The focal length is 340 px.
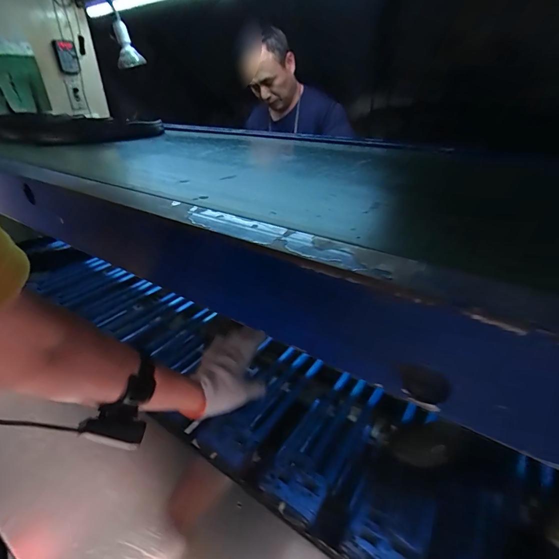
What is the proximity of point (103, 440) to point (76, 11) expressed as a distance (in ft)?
4.778

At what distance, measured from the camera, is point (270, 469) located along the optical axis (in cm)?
53.6

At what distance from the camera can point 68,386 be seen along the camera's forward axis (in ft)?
1.162

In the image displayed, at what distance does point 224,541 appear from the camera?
436 millimetres

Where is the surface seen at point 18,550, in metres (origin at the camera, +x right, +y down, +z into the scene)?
(-0.326, 0.340, 0.420)

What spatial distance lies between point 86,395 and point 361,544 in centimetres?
40.2

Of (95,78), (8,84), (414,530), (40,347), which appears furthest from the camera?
(95,78)

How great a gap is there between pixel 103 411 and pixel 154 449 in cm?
17.3

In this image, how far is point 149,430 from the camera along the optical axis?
553mm

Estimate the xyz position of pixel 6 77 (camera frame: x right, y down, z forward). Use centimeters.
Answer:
(-90.7, -67.1, 111.5)

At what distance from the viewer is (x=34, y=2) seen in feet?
3.751

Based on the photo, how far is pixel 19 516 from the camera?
443 mm

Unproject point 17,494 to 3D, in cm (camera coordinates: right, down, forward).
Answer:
(-35.8, 29.4, 45.8)

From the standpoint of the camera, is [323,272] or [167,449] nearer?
[323,272]

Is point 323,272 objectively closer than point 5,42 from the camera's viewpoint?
Yes

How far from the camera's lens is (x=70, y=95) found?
4.187 ft

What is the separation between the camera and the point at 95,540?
43.4cm

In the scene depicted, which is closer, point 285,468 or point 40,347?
point 40,347

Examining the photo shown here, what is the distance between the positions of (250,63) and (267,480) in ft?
4.252

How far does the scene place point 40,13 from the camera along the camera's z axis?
115.8 centimetres

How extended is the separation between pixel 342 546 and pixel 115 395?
0.360m

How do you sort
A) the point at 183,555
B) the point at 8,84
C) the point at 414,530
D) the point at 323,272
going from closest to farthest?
the point at 323,272, the point at 183,555, the point at 414,530, the point at 8,84

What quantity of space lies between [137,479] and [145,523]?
6.3 cm
